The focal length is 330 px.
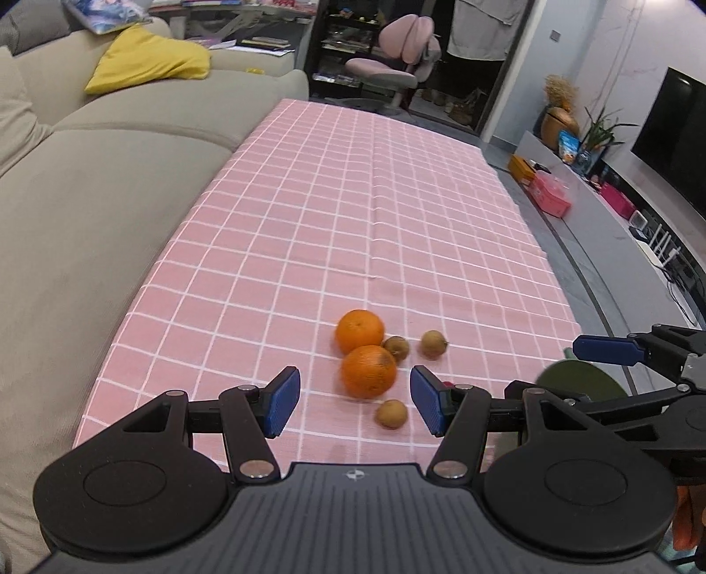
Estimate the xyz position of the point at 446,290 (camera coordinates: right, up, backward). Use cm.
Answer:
(11.4, 0.5, -39.7)

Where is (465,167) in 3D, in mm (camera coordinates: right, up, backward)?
(272, 310, -730)

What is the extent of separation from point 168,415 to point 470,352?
0.31 m

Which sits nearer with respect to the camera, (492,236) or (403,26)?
(492,236)

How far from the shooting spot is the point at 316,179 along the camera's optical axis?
506 millimetres

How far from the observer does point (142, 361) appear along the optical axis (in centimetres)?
23.9

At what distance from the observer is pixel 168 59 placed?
0.73 m

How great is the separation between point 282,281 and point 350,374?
0.452 ft

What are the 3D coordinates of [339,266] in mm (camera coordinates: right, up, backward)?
(-17, 32, -378)

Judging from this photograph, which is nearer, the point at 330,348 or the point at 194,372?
the point at 194,372

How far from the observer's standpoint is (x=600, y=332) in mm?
1091

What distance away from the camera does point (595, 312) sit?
117.8 centimetres

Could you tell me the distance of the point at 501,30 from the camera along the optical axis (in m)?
2.09

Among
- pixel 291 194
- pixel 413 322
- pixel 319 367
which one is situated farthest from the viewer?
pixel 291 194

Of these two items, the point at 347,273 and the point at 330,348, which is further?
the point at 347,273

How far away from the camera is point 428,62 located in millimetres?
1669

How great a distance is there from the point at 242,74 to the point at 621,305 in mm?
1947

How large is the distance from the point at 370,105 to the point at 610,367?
2150 mm

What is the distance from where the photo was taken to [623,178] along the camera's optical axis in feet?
4.82

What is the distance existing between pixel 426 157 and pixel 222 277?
1.861 ft

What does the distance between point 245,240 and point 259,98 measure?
2.143 feet

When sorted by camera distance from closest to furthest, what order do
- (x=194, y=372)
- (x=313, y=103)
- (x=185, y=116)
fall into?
(x=194, y=372)
(x=185, y=116)
(x=313, y=103)

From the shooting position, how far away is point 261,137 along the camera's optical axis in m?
0.58
